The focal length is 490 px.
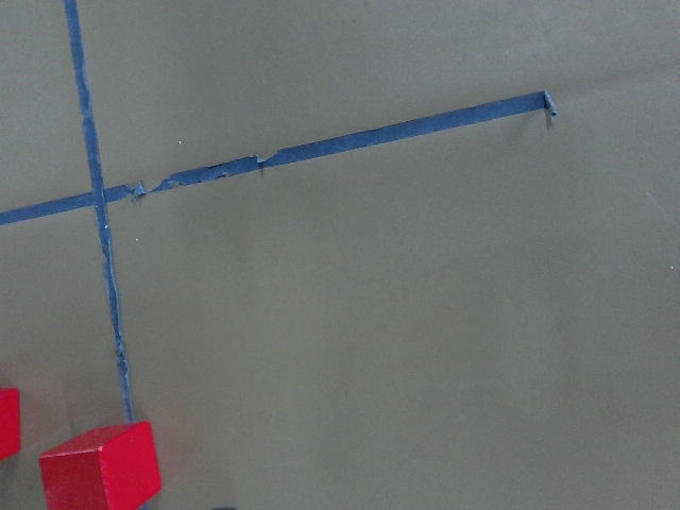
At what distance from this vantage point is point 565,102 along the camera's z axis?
0.28 metres

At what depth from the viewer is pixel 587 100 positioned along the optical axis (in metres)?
0.28

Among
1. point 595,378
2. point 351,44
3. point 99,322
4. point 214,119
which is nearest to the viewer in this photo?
point 595,378

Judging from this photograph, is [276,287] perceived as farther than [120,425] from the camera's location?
No

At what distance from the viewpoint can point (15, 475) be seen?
1.235 ft

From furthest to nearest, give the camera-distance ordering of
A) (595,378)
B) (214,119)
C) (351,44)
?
(214,119) > (351,44) > (595,378)

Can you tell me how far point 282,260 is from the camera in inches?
12.82

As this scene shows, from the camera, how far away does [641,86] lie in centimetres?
27.5

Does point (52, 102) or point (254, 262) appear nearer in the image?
point (254, 262)

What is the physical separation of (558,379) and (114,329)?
0.30 metres

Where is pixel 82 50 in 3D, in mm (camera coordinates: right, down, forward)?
(-190, -149, 360)

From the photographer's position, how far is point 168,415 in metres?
0.35

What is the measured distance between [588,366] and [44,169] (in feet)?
1.30

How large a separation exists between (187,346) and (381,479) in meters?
0.16

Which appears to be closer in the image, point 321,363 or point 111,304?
point 321,363

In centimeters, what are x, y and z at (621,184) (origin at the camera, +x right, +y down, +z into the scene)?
(15.8, -3.9, 27.8)

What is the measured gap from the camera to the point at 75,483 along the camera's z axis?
302 mm

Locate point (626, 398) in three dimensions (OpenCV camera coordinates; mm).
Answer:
(162, 83, 279)

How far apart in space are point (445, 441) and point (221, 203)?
212 mm

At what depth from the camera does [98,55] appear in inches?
14.05

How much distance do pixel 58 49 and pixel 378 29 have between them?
0.24m

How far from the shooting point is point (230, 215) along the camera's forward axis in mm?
334

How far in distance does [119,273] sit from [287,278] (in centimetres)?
12.8
